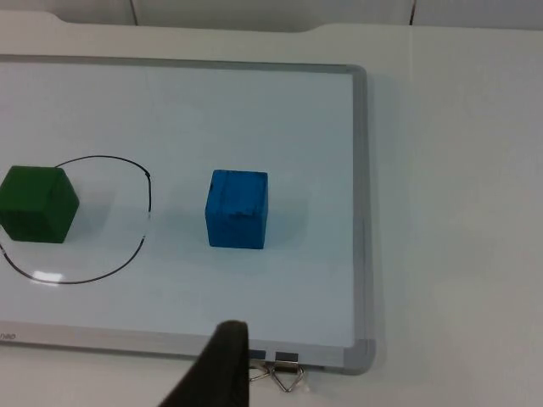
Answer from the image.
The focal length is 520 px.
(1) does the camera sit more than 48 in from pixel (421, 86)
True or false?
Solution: False
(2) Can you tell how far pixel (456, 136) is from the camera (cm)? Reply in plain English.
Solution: The z-distance from the camera to pixel (456, 136) is 54.5 cm.
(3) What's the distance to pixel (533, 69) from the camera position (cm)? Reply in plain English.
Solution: The z-distance from the camera to pixel (533, 69) is 60.9 cm.
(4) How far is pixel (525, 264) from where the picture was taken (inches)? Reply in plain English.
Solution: From the lens, pixel (525, 264) is about 17.4 in away.
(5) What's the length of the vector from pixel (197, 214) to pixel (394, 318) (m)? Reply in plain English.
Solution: The distance of pixel (197, 214) from pixel (394, 318) is about 0.200 m.
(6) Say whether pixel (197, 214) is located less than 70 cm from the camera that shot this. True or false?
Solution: True
